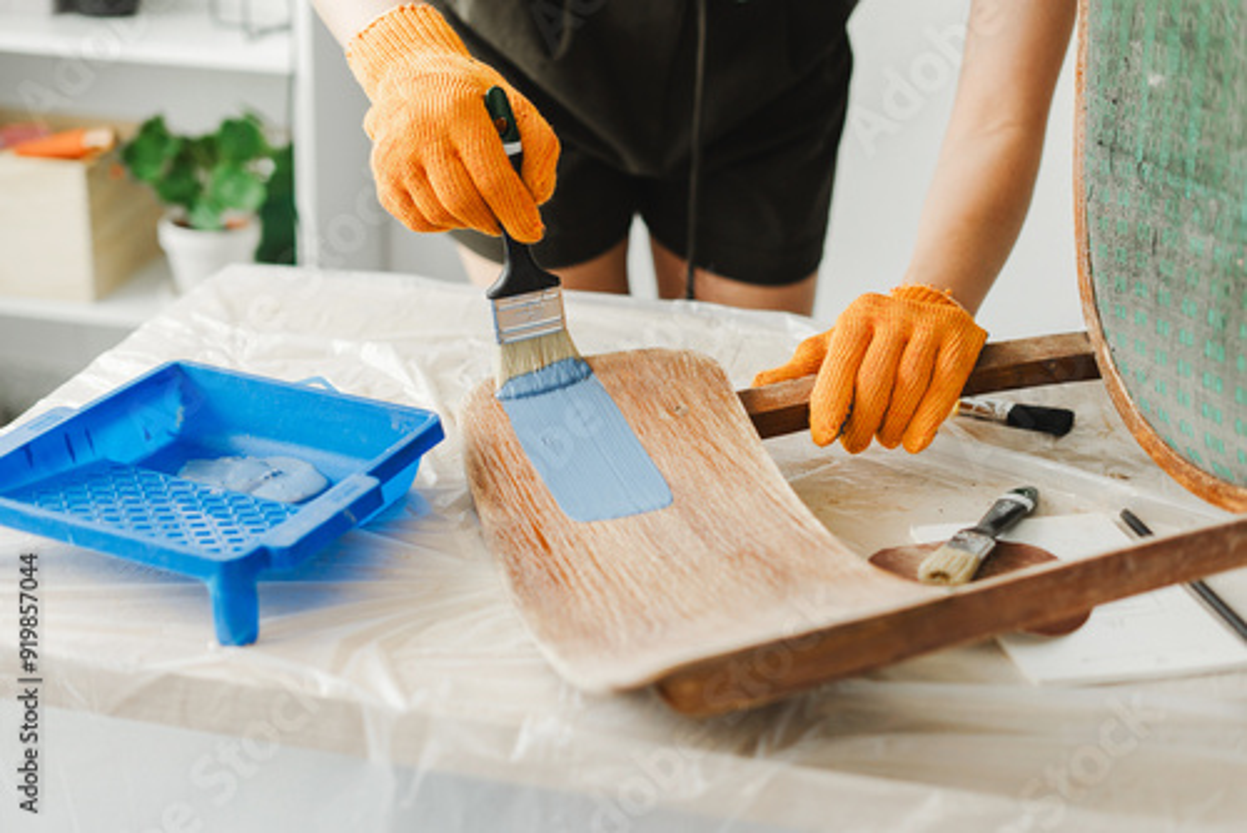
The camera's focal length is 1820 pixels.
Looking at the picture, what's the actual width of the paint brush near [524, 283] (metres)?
I'd estimate 0.045 metres.

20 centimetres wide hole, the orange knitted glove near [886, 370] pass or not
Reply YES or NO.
YES

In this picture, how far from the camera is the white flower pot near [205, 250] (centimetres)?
I'd estimate 216.2 centimetres.

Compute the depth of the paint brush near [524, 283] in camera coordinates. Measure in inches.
Somewhere near 46.0 inches.

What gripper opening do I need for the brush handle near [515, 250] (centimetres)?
Just about 3.4 centimetres.

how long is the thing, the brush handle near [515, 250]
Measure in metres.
Roughly 0.131 metres.

